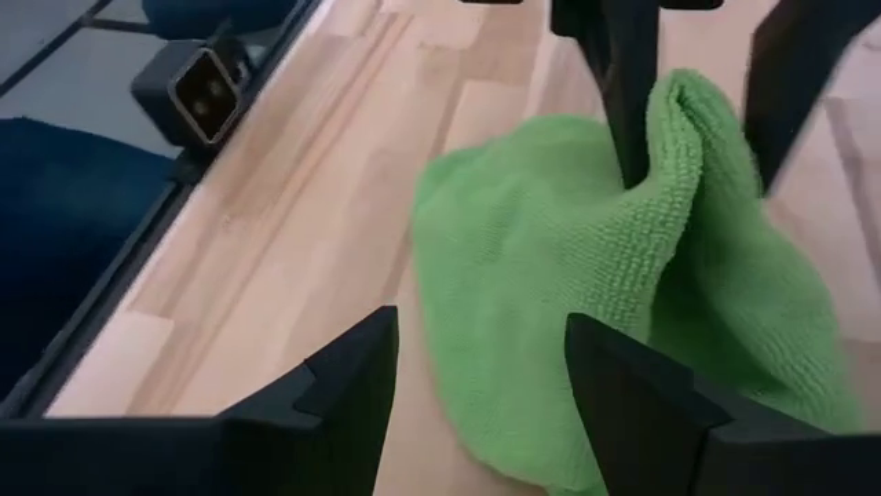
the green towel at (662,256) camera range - 11.3 centimetres
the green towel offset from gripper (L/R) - Right by 4.6 centimetres
